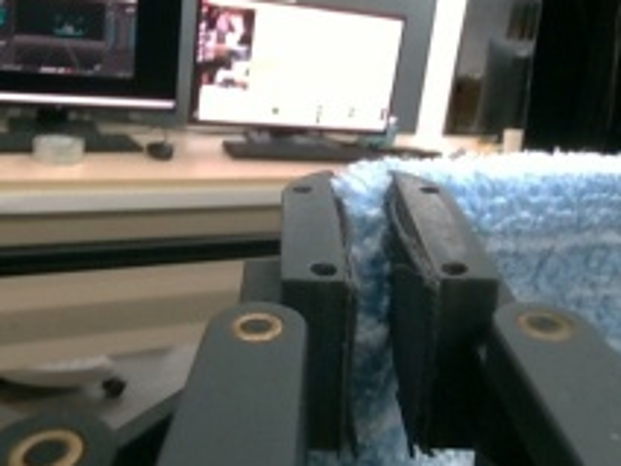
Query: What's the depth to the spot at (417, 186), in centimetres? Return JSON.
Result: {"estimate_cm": 10.0}
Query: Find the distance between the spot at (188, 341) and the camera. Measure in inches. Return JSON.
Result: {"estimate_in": 59.6}
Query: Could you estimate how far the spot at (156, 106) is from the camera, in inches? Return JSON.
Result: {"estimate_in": 65.9}
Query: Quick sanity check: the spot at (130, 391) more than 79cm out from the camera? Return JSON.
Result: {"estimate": true}
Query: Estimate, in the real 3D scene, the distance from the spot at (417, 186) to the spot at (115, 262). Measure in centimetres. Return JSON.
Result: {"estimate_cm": 95.7}
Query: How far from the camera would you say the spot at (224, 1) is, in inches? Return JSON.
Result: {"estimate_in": 63.6}
